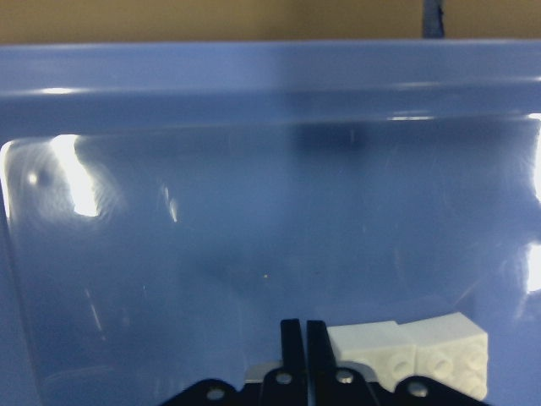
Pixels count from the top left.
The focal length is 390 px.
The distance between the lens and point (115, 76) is 0.107 m.
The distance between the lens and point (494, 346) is 0.191 m.
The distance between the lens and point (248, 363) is 0.170 m.
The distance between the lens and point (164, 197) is 0.147 m.
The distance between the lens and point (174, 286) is 0.156 m.
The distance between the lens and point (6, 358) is 0.141 m.
